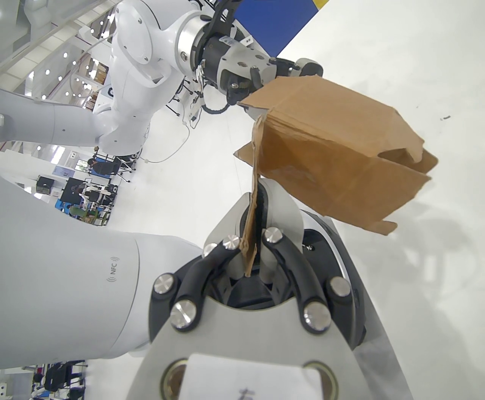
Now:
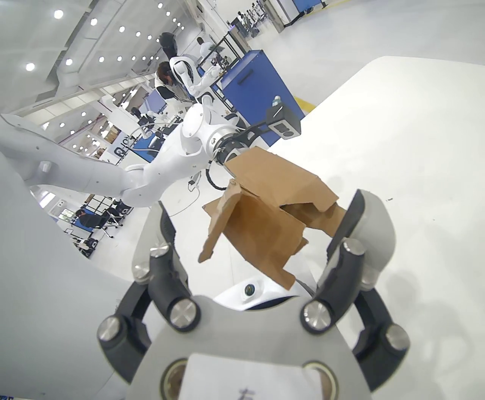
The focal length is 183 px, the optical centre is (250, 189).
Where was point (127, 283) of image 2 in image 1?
[128, 237]
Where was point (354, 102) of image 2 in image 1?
out of view
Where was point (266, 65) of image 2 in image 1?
out of view
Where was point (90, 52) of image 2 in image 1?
out of view
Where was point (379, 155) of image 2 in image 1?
[435, 53]
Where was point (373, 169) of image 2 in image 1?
[425, 74]
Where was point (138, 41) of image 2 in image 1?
out of view
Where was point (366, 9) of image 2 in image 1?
out of view
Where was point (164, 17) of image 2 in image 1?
out of view
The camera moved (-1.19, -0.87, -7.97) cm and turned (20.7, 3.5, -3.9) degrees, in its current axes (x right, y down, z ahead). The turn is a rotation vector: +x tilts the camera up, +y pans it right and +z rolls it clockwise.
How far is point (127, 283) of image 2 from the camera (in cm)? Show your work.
Match in image 1: (128, 237)
Lens distortion: too large to triangulate
Estimated depth ≈ 34.8 cm
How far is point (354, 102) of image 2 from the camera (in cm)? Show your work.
Match in image 1: out of view, so can't triangulate
Estimated depth ≈ 58.7 cm
